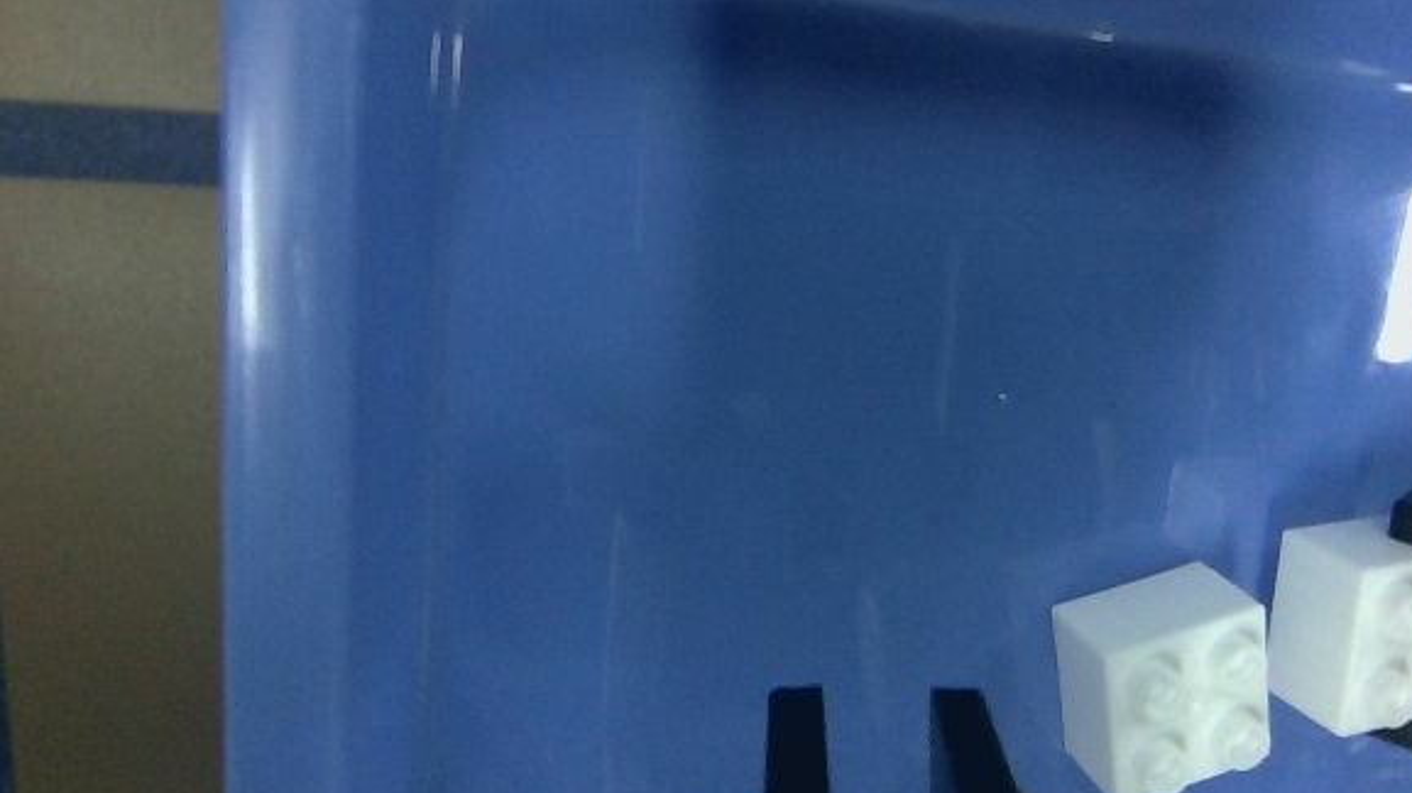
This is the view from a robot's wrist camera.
Q1. How wide does the hand have to open to take the white block at (1161,657)?
A1. 0.037 meters

Q2. what is distance of the white block at (1161,657) to the camera
A2. 0.195 meters

